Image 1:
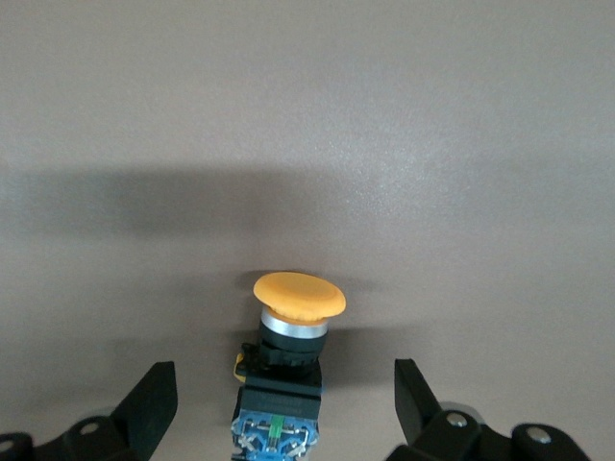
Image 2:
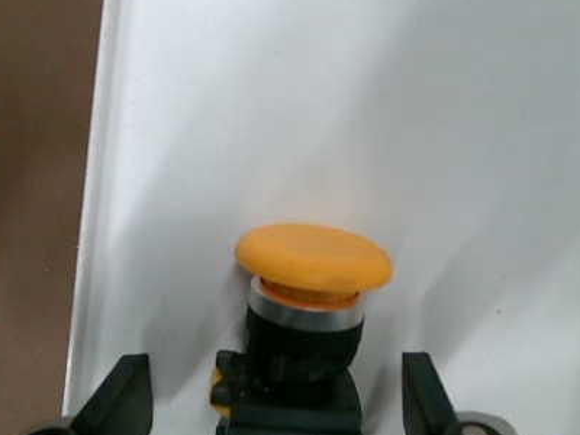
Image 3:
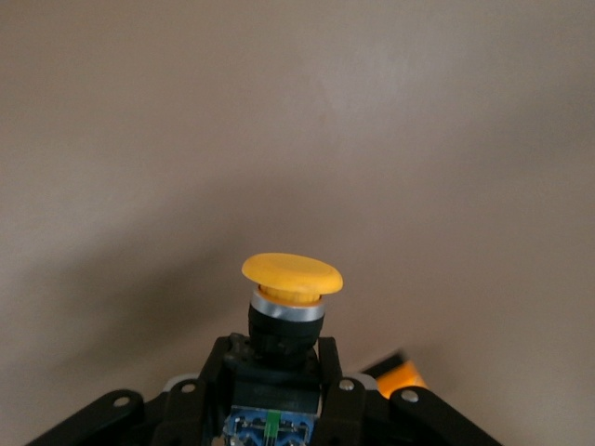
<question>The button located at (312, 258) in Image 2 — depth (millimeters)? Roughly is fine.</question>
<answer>133</answer>
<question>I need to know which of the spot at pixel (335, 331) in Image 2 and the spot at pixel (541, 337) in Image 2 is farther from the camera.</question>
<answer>spot at pixel (541, 337) in Image 2</answer>
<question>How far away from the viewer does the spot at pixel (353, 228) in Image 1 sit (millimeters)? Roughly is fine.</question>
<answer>173</answer>
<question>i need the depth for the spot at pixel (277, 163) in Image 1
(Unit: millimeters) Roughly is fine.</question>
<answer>166</answer>
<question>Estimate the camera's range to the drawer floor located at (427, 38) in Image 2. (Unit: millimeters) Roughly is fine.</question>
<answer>155</answer>
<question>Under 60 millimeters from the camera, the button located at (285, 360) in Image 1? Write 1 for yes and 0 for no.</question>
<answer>0</answer>
